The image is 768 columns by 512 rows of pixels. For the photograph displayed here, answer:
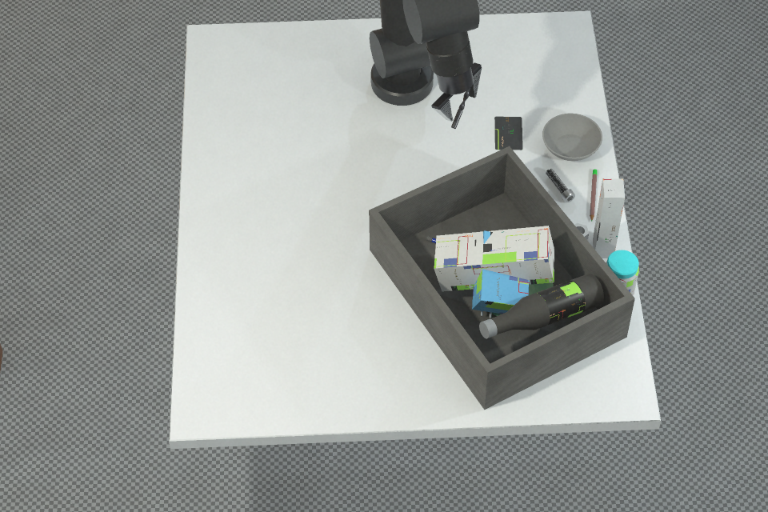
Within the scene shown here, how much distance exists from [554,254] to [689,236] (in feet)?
3.859

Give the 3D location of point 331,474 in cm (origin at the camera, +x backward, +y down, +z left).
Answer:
(-362.2, 49.6, 11.9)

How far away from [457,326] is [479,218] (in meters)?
0.351

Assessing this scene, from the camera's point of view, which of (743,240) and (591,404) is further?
(743,240)

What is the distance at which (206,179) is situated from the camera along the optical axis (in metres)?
3.061

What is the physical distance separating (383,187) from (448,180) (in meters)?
0.187

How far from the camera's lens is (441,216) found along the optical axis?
9.766ft

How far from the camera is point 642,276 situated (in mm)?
3948

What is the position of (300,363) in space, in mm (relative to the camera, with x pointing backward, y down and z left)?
(-2808, 190, 148)

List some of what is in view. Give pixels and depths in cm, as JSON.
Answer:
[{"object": "bolt", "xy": [561, 186], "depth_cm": 302.1}, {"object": "bowl", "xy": [572, 137], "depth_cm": 311.4}]

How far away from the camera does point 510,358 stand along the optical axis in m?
2.670

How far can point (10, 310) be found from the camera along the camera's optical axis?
12.795 ft

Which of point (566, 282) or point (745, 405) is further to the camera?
point (745, 405)

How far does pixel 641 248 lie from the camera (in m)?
4.000

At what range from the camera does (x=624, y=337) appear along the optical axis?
9.289 ft

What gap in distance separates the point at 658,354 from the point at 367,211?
110.2 centimetres

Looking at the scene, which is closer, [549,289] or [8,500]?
[549,289]

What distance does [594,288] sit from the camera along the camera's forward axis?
9.102ft
